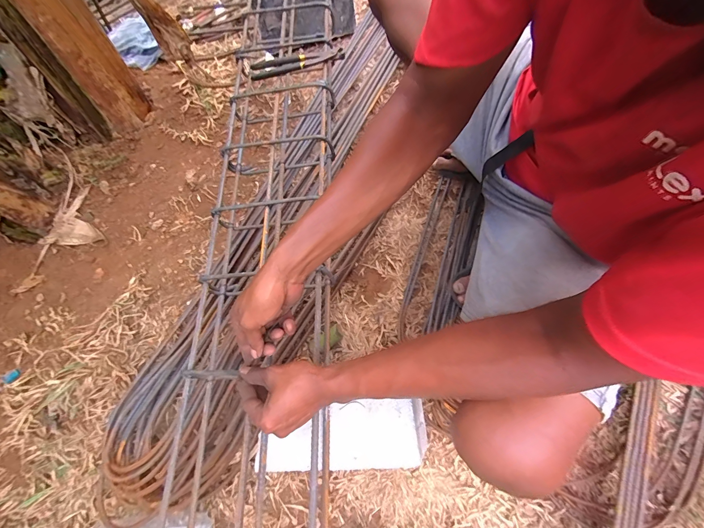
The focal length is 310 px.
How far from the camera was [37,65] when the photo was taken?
2.420ft

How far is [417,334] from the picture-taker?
0.71m

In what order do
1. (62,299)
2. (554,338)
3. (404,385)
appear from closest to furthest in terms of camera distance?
(554,338), (404,385), (62,299)

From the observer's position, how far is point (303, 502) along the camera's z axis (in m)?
0.65

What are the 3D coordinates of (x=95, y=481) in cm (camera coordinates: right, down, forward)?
(-57.3, 48.6, 69.5)

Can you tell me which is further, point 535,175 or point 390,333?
point 390,333

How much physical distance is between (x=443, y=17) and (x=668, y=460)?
85.8 centimetres

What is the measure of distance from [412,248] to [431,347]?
50.2 cm

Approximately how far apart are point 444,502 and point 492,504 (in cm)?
9.3

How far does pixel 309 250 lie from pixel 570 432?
1.058ft

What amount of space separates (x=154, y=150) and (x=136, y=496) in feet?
2.81

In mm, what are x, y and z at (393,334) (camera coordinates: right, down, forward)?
(95, 163, 715)

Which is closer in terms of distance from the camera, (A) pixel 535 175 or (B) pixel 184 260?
(A) pixel 535 175

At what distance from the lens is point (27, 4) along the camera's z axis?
0.65 m

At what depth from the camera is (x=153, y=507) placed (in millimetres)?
581

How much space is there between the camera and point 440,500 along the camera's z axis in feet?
1.99

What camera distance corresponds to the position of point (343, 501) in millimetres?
632

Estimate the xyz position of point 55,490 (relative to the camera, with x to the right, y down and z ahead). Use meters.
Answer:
(-0.667, 0.510, 0.698)

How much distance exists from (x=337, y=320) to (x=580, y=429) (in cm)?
52.8

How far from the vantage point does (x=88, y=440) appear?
728 millimetres

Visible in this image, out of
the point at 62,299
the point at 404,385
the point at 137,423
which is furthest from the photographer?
the point at 62,299

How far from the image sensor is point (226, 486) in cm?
65.5

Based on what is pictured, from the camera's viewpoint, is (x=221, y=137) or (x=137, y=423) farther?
(x=221, y=137)
